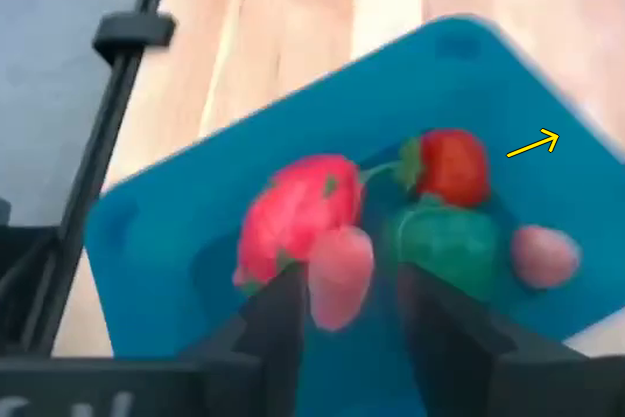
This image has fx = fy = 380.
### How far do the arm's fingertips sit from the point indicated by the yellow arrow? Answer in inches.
4.1 inches.

